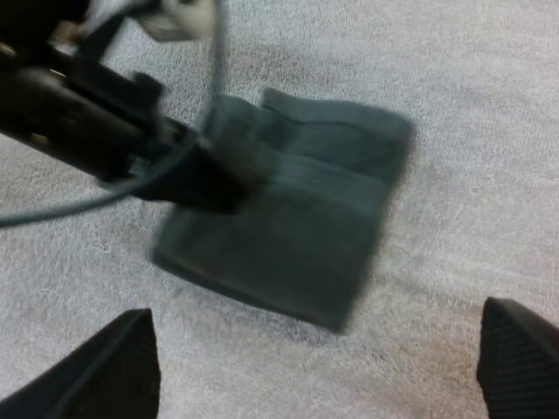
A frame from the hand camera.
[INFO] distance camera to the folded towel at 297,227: 39.0 cm
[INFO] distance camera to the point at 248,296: 39.3 cm
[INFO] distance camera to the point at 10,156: 49.3 cm
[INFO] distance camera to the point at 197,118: 44.9 cm
